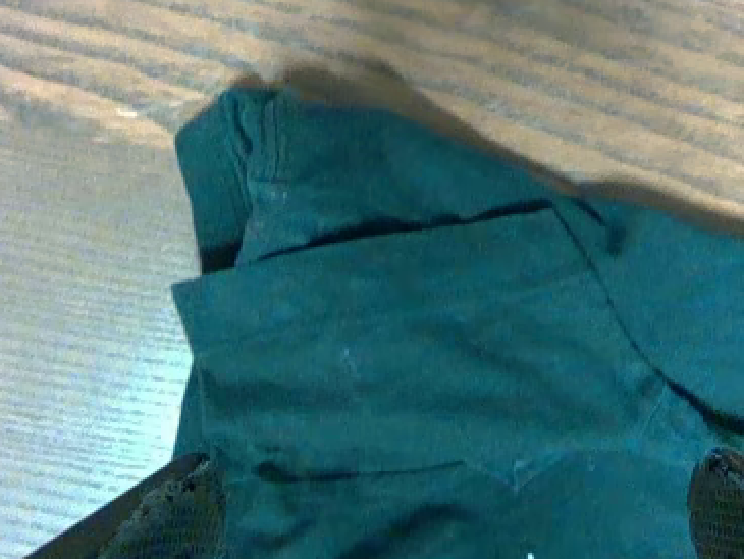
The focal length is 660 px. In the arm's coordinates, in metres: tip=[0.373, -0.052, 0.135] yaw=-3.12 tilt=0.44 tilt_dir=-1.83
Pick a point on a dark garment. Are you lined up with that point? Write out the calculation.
Dark garment: at (488, 345)
Where the gripper would land: (408, 336)
Error right in the picture ≈ 0.027 m
Error up in the picture ≈ -0.004 m
Picture right, in the arm's axes = (cos(yaw), sin(yaw)) = (cos(-3.12), sin(-3.12)) = (-1.000, -0.022)
Picture up, in the arm's axes = (-sin(yaw), cos(yaw)) = (0.022, -1.000)
Move = error right · picture right + error up · picture up = 0.027 · (-1.000, -0.022) + (-0.004) · (0.022, -1.000) = (-0.027, 0.003) m
New position = tip + move = (0.373, -0.052) + (-0.027, 0.003) = (0.346, -0.049) m
Length of the move = √((-0.027)² + 0.003²) = 0.027 m
Lined up (within 0.02 m)? 0.027 ≥ 0.02, so no
